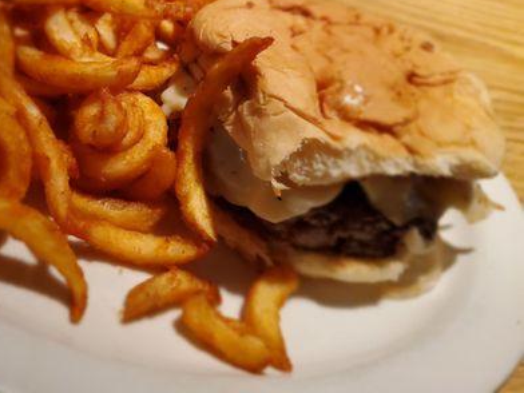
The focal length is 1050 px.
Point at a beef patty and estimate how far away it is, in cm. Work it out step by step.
Position in the image: (344, 227)
Edges: (241, 218), (436, 227)
Size in the image = √((436 − 241)² + (227 − 218)²) = 195 px
Real size ≈ 7.0 cm
Depth = focal length × real size ÷ size in the image = 1050 × 7.0 ÷ 195 = 37.7 cm
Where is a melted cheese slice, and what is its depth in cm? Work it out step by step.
Position in the image: (255, 189)
Edges: (207, 159), (324, 205)
Size in the image = √((324 − 207)² + (205 − 159)²) = 126 px
Real size ≈ 4.4 cm
Depth = focal length × real size ÷ size in the image = 1050 × 4.4 ÷ 126 = 36.7 cm
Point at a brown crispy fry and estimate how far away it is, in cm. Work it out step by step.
Position in the image: (199, 134)
Edges: (189, 225), (245, 40)
Size in the image = √((245 − 189)² + (225 − 40)²) = 193 px
Real size ≈ 6.6 cm
Depth = focal length × real size ÷ size in the image = 1050 × 6.6 ÷ 193 = 35.9 cm
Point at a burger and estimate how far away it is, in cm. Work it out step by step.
Position in the image: (340, 137)
Edges: (190, 30), (473, 219)
Size in the image = √((473 − 190)² + (219 − 30)²) = 340 px
Real size ≈ 12.1 cm
Depth = focal length × real size ÷ size in the image = 1050 × 12.1 ÷ 340 = 37.4 cm
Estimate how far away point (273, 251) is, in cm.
37.5
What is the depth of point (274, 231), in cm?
37.5
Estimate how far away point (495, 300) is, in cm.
37.5
